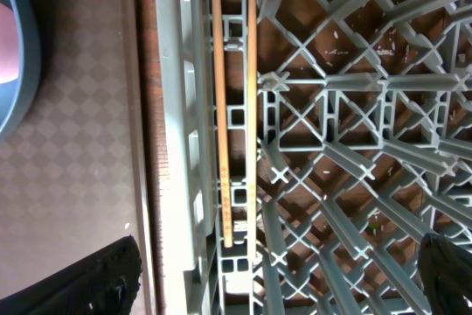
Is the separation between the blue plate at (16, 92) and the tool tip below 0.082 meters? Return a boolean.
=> false
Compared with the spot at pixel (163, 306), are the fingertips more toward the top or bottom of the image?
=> top
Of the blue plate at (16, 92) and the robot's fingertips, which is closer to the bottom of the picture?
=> the robot's fingertips
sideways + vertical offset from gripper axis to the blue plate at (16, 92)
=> 0.160 meters to the left / 0.035 meters up
